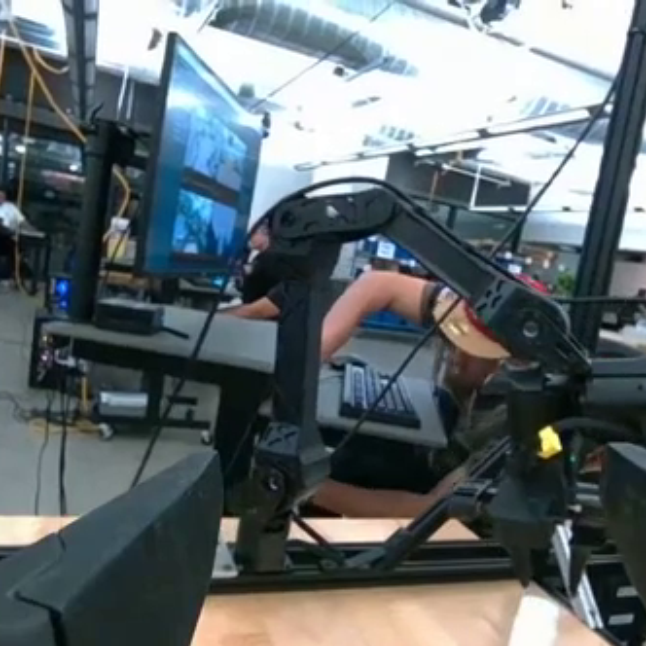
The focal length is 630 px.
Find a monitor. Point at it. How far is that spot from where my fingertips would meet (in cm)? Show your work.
Where the fingertips would meet: pixel (407, 465), depth ≈ 11.0 cm
Monitor: pixel (191, 232), depth ≈ 130.3 cm
Ahead = object depth − fingertip depth = 130.3 − 11.0 = 119.3 cm
Right of the fingertips ≈ -33.6 cm
Down from the fingertips ≈ -27.5 cm
Straight-line distance = √(ahead² + right² + down²) = √(119.3² + (-33.6)² + (-27.5)²) = 127.0 cm
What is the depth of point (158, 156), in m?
1.108
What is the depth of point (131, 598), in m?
0.073
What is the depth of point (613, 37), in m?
4.177
